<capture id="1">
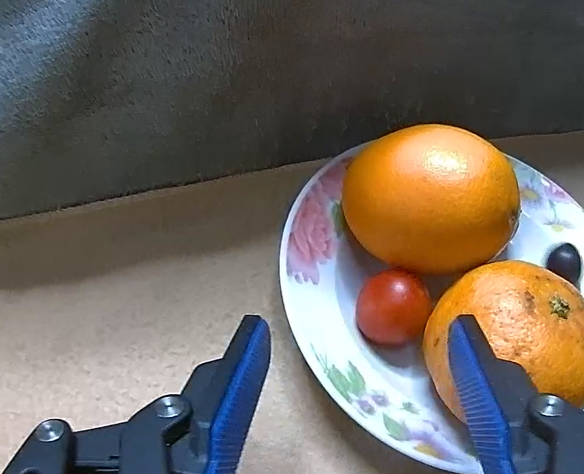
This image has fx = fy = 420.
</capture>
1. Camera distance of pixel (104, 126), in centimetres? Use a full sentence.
In this image, the depth of pixel (104, 126) is roughly 14.8 cm.
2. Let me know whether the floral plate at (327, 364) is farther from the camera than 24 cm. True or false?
False
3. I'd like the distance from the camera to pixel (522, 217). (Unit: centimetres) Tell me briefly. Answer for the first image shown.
The camera sees pixel (522, 217) at a depth of 21.2 cm.
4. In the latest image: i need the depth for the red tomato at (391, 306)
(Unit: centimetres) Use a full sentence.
In camera coordinates, the red tomato at (391, 306) has a depth of 15.8 cm.
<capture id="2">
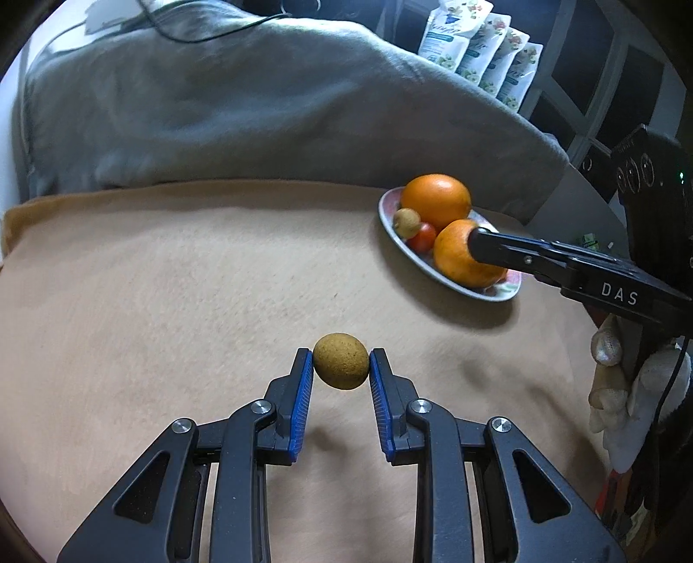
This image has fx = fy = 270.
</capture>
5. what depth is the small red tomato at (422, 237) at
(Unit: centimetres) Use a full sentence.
Relative to the camera, the small red tomato at (422, 237) sits at a depth of 24.6 cm.
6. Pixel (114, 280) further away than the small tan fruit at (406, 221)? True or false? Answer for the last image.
False
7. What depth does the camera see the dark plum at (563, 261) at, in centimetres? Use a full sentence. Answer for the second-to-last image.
From the lens, the dark plum at (563, 261) is about 17.2 cm away.
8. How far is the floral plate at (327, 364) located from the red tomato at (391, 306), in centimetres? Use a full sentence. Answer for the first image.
A straight line from the floral plate at (327, 364) to the red tomato at (391, 306) would be 3.5 cm long.
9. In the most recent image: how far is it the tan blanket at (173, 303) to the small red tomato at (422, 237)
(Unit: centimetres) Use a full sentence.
The Euclidean distance from the tan blanket at (173, 303) to the small red tomato at (422, 237) measures 22.2 cm.
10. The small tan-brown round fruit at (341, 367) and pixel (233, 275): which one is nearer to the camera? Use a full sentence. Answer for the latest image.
Of the small tan-brown round fruit at (341, 367) and pixel (233, 275), nearest the camera position is the small tan-brown round fruit at (341, 367).
